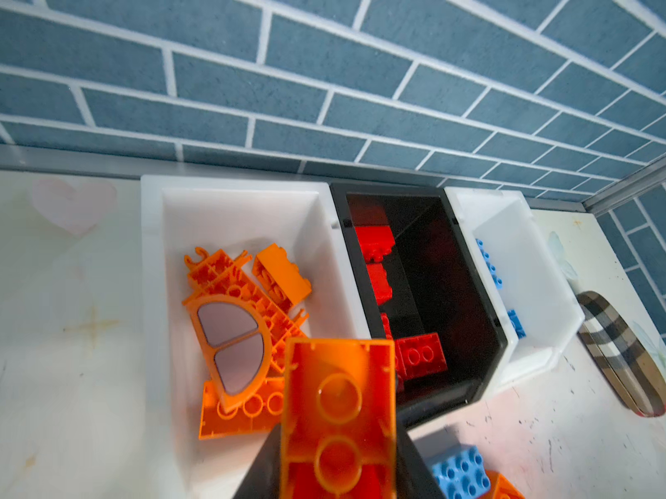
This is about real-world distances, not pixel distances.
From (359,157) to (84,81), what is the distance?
0.24 metres

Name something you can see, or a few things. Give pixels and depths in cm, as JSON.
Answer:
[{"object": "orange brick", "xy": [337, 415], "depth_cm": 7.4}]

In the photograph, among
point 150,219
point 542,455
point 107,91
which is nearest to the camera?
point 150,219

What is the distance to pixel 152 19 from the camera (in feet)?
0.62

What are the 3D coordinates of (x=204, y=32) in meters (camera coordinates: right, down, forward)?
(-0.087, -0.137, 0.199)

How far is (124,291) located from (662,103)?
2.038 ft

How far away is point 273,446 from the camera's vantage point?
77 mm

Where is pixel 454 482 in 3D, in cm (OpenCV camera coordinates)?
(9.9, 17.8, 21.5)

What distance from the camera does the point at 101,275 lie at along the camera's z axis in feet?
0.68

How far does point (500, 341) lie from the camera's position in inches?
8.47

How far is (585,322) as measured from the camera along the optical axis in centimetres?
36.3

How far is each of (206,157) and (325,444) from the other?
0.29 metres

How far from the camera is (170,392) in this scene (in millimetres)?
128

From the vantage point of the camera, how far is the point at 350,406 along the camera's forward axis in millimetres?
75

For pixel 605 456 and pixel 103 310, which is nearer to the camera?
pixel 103 310

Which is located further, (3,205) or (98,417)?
(3,205)

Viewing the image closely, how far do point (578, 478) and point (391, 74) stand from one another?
1.415ft

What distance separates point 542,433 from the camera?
0.29m
